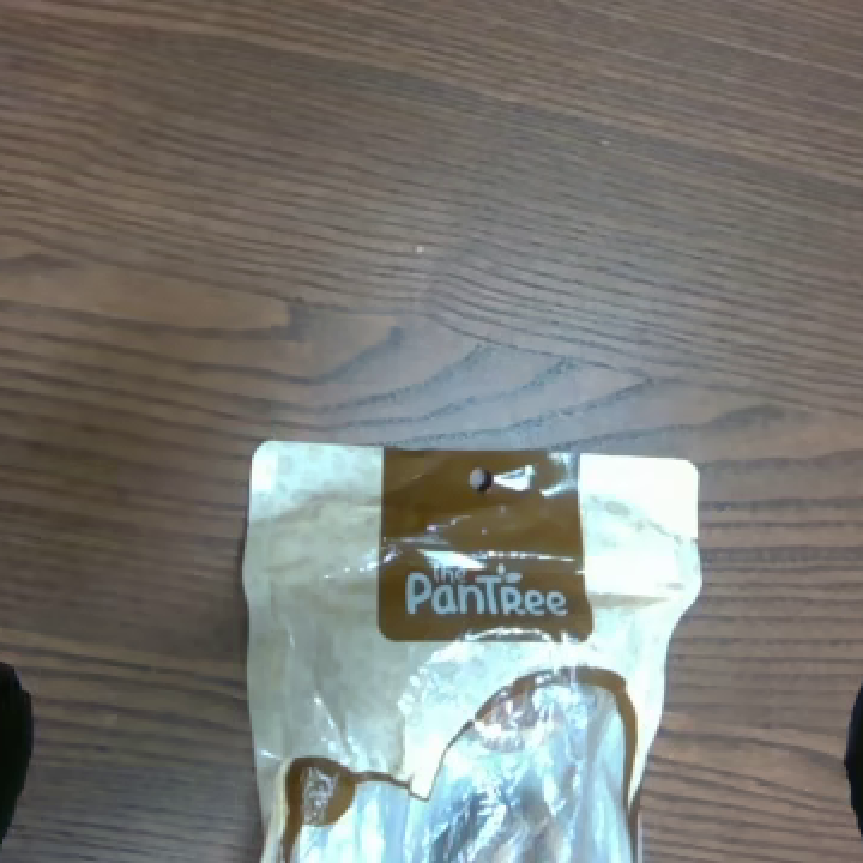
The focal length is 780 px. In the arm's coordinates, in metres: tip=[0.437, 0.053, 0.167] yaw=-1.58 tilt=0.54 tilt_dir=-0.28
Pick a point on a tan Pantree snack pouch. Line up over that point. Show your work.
Tan Pantree snack pouch: pixel (475, 578)
Going straight down, the gripper lands at: (346, 570)
Error right in the picture ≈ 0.041 m
Error up in the picture ≈ -0.003 m
Picture right, in the arm's axes = (cos(yaw), sin(yaw)) = (cos(-1.58), sin(-1.58)) = (-0.009, -1.000)
Picture up, in the arm's axes = (-sin(yaw), cos(yaw)) = (1.000, -0.009)
Move = error right × picture right + error up × picture up = 0.041 × (-0.009, -1.000) + (-0.003) × (1.000, -0.009) = (-0.003, -0.041) m
Target = tip + move = (0.437, 0.053) + (-0.003, -0.041) = (0.434, 0.012) m
Length of the move = √((-0.003)² + (-0.041)²) = 0.041 m
Already lined up (within 0.02 m)? 0.041 ≥ 0.02, so no
